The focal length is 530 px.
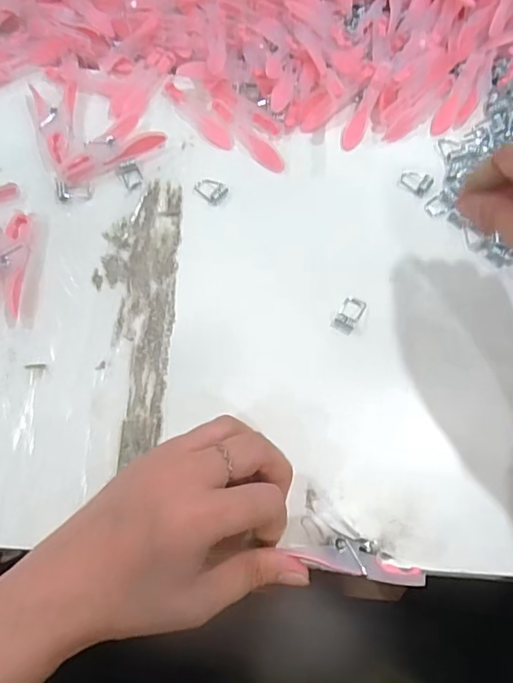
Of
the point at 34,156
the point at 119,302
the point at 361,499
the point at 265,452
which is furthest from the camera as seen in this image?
the point at 34,156

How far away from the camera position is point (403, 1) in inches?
17.73

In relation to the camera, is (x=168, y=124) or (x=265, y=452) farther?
(x=168, y=124)

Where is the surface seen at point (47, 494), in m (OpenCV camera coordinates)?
(-0.115, 0.084, 0.290)

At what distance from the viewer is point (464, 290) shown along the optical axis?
35.1cm

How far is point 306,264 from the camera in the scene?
14.04 inches

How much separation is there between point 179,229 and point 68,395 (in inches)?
5.31

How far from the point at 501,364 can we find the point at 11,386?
11.77 inches

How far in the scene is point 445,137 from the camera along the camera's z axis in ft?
1.346

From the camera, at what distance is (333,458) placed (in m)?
0.300

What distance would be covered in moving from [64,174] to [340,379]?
240 mm

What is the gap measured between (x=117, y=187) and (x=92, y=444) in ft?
0.608

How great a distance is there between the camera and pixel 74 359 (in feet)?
1.056

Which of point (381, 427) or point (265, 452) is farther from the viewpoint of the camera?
point (381, 427)

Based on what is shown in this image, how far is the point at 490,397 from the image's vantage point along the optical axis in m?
0.320

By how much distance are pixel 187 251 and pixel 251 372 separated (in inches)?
3.88

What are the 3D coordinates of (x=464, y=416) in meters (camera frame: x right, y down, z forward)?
(0.125, 0.045, 0.316)

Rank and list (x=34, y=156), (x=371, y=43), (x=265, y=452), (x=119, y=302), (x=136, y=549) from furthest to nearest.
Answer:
(x=371, y=43)
(x=34, y=156)
(x=119, y=302)
(x=265, y=452)
(x=136, y=549)

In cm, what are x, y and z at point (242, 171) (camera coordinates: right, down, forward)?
(-1.0, -12.5, 38.7)

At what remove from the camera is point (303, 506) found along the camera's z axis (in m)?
0.290

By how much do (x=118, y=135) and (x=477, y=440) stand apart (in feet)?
1.060

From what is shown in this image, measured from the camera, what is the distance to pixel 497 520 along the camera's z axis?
11.36 inches

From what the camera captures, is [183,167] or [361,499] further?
[183,167]
